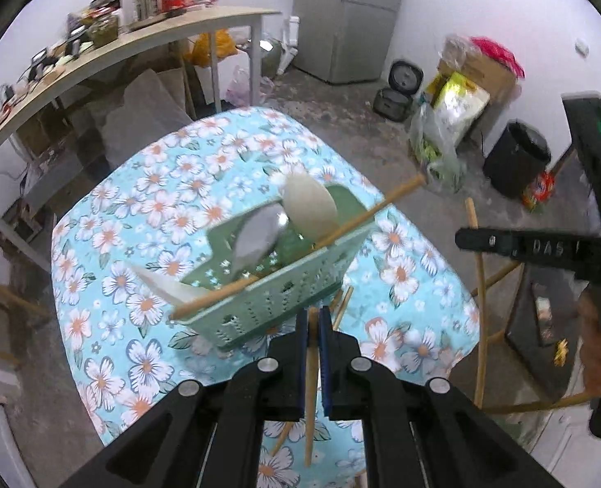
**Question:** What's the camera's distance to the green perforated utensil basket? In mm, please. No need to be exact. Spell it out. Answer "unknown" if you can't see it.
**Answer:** one hundred ninety-four millimetres

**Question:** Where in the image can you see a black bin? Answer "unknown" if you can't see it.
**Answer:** 516,160

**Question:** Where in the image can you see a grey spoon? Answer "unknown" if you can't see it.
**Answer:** 255,238

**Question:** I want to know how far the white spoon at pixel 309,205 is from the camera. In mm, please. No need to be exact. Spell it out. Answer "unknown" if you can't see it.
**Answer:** one hundred eighty-one millimetres

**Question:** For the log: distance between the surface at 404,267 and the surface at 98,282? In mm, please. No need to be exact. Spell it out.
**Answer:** four hundred sixty-one millimetres

